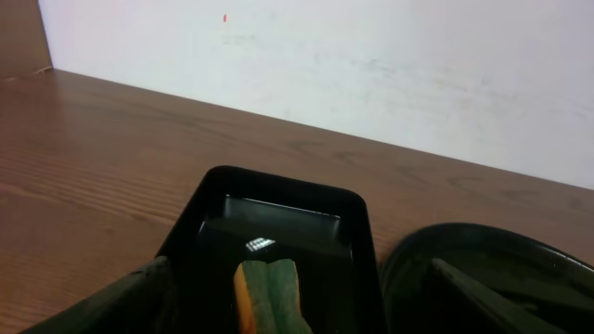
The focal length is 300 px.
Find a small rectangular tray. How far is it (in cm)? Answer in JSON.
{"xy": [258, 216], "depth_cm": 35.1}
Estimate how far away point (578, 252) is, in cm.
42.5
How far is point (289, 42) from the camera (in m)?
0.51
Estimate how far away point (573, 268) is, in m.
0.37
